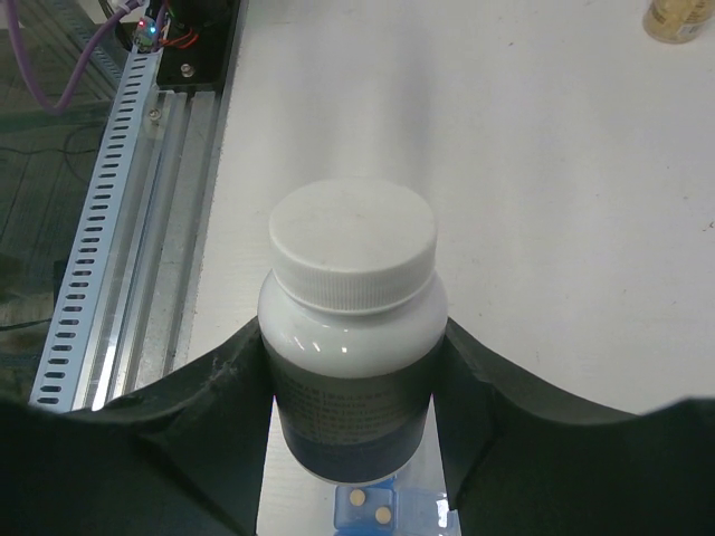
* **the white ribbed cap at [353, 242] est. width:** 36 millimetres.
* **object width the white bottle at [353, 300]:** 45 millimetres.
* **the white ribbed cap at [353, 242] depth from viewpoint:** 94 millimetres.
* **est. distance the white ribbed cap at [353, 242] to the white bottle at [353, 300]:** 12 millimetres.
